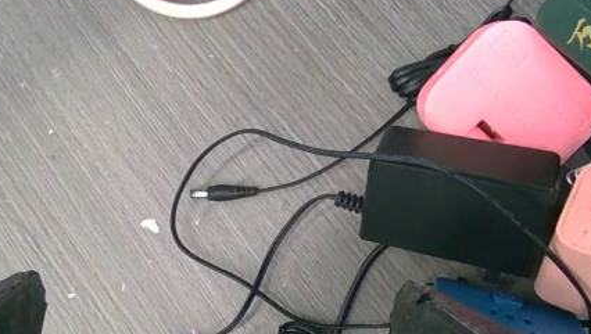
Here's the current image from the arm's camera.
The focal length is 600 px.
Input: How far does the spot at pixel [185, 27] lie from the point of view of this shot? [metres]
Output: 0.326 m
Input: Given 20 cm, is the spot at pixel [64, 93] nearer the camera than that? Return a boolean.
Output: False
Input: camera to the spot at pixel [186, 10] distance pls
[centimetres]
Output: 32.4 cm
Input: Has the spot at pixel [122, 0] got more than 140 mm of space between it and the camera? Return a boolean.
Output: True
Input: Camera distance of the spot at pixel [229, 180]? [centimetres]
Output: 31.3 cm
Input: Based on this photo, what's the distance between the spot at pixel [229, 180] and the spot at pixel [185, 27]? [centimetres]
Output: 8.7 cm
